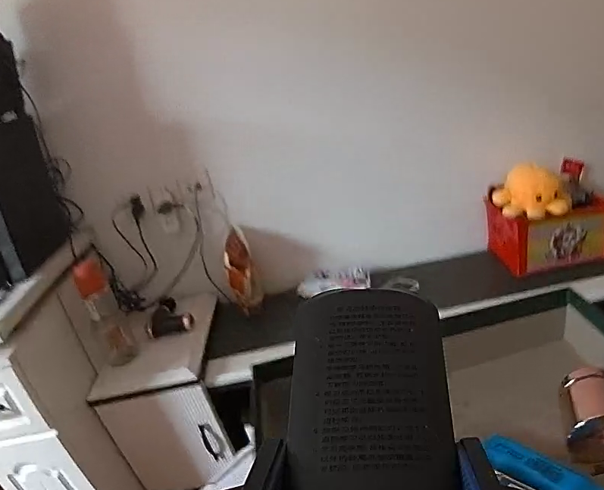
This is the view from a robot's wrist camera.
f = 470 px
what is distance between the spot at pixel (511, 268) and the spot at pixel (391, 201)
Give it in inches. 14.6
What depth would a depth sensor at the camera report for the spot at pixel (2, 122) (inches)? 35.9
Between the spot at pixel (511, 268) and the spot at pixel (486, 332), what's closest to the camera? spot at pixel (486, 332)
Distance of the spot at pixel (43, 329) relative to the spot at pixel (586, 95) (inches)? 60.9
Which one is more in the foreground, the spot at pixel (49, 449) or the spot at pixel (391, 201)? spot at pixel (49, 449)
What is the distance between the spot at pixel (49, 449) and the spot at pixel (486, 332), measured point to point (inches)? 36.2
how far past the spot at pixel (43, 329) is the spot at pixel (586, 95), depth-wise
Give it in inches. 10.4
